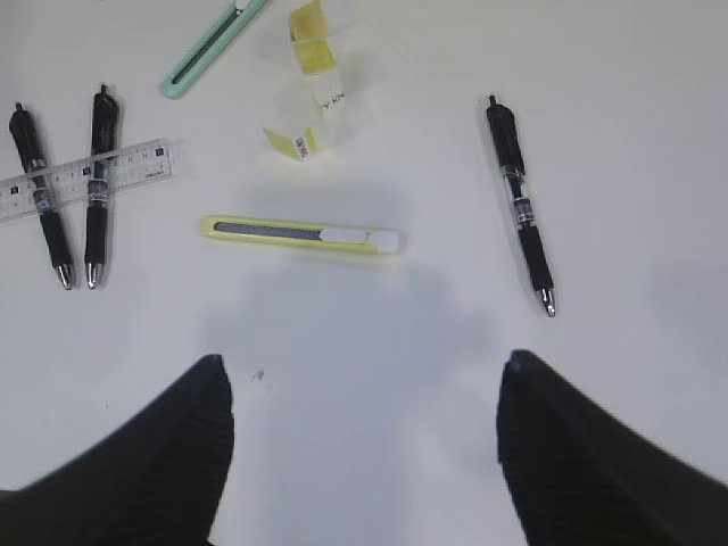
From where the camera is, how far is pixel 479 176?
13.98 inches

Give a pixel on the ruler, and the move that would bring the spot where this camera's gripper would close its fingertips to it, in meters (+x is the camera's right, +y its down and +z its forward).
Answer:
(84, 176), offset (-0.184, -0.075, 0.250)

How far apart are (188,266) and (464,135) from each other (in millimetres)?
197

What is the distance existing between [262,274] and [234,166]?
7.8cm

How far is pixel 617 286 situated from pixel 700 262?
0.162 ft

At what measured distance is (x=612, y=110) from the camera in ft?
1.176

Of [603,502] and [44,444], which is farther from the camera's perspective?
[44,444]

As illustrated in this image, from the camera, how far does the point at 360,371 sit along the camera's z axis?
1.078ft

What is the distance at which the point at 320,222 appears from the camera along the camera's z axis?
35.7 centimetres

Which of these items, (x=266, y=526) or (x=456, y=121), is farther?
(x=456, y=121)

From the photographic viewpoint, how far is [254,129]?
38.0 cm

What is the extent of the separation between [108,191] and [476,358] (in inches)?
10.24

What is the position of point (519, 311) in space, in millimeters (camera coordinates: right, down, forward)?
(90, 35, 329)

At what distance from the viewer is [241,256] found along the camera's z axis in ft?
1.167

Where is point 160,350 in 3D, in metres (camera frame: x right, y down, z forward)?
(-0.126, 0.061, 0.344)

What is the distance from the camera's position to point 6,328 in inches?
14.07

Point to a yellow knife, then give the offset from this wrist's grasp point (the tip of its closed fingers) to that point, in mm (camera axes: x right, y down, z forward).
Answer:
(302, 237), offset (-39, -35, 226)

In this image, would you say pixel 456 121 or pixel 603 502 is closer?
pixel 603 502

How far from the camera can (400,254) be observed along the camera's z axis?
1.135ft
